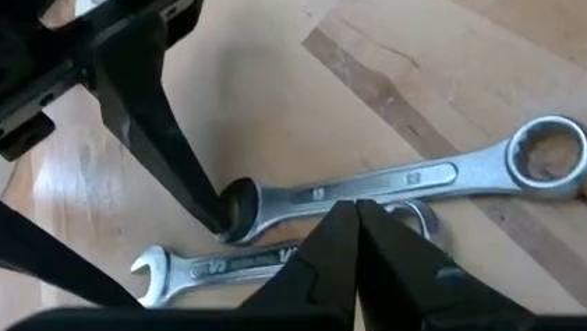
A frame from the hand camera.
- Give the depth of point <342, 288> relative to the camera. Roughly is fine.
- It's about 6 cm away.
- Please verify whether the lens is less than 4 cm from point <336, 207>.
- no
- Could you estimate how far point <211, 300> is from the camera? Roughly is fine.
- Maybe 19 cm.
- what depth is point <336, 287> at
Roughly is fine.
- 6 cm or so.
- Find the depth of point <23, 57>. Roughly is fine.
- About 16 cm from the camera.
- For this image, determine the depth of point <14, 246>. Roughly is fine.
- 15 cm or so.
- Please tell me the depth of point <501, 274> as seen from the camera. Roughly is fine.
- Estimated at 12 cm.
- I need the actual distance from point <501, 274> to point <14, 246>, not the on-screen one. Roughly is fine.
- That's roughly 15 cm.
